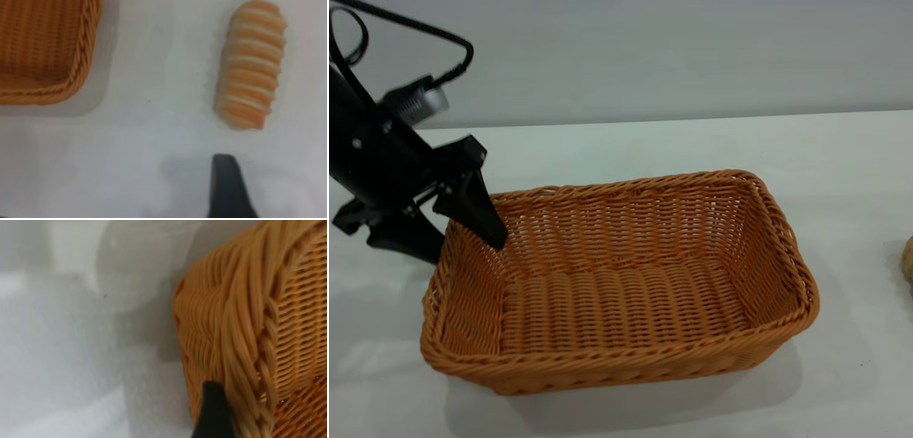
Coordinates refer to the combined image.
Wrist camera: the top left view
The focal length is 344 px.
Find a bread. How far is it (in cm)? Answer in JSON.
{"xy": [252, 80], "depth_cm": 34.9}
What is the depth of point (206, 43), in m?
0.402
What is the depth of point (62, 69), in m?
0.382
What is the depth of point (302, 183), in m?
0.369
